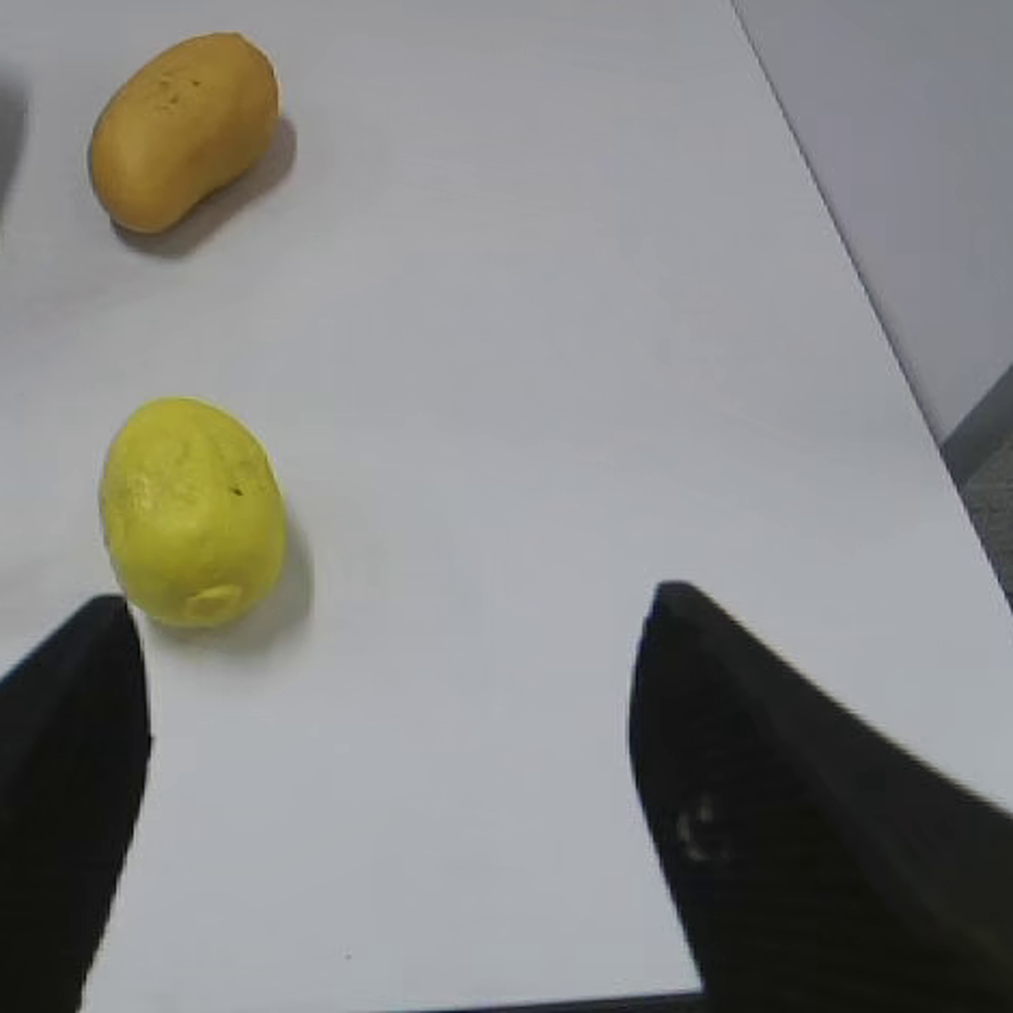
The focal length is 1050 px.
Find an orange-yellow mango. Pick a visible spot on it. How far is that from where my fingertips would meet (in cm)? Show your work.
Where the fingertips would meet: pixel (397, 678), depth ≈ 12.1 cm
Orange-yellow mango: pixel (184, 132), depth ≈ 46.3 cm
Forward = object depth − fingertip depth = 46.3 − 12.1 = 34.2 cm
Right of the fingertips ≈ -9.6 cm
Down from the fingertips ≈ -16.7 cm
Distance = √(forward² + right² + down²) = √(34.2² + (-9.6)² + (-16.7)²) = 39.3 cm
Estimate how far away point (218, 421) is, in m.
0.346
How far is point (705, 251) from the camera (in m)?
0.494
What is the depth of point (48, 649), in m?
0.105
